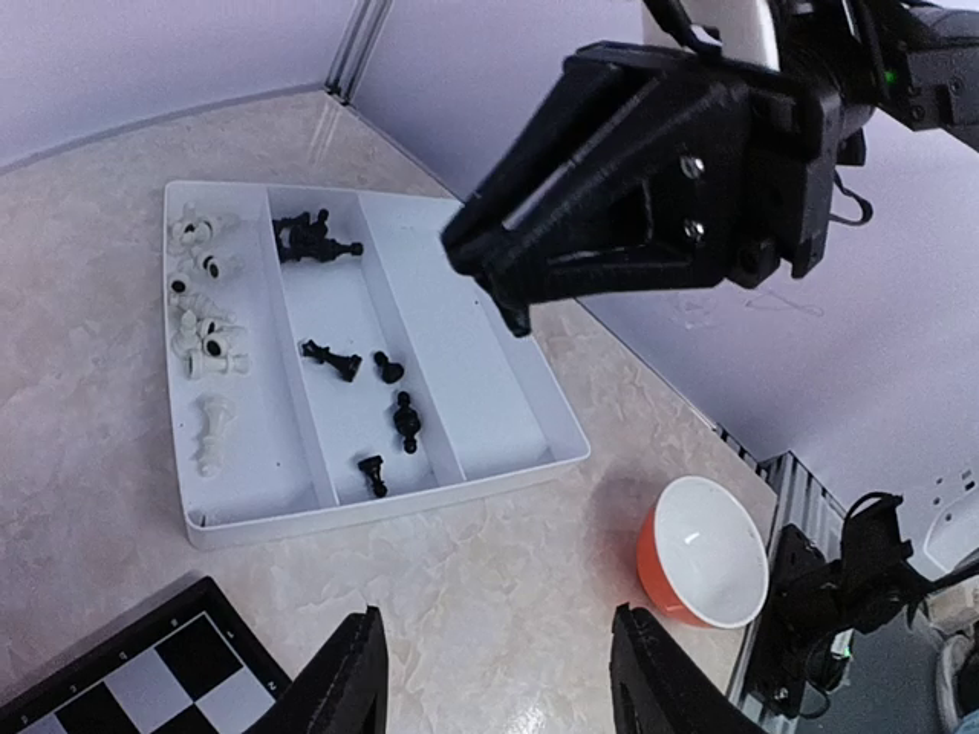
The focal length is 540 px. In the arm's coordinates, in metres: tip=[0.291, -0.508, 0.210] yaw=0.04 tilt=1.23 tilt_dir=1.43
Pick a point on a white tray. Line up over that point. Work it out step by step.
White tray: at (500, 431)
Spot straight below the gripper: (316, 704)
Gap right in the picture ≈ 0.106 m
Gap up in the picture ≈ 0.202 m
Picture right, in the arm's axes = (cos(yaw), sin(yaw)) = (cos(0.04), sin(0.04)) = (0.999, 0.040)
Picture up, in the arm's axes = (-sin(yaw), cos(yaw)) = (-0.040, 0.999)
Move = gap right × picture right + gap up × picture up = 0.106 × (0.999, 0.040) + 0.202 × (-0.040, 0.999) = (0.098, 0.206) m
Goal = tip + move = (0.291, -0.508) + (0.098, 0.206) = (0.389, -0.302) m
Distance to move = √(0.098² + 0.206²) = 0.228 m
Already lined up (within 0.02 m)? 0.228 ≥ 0.02, so no
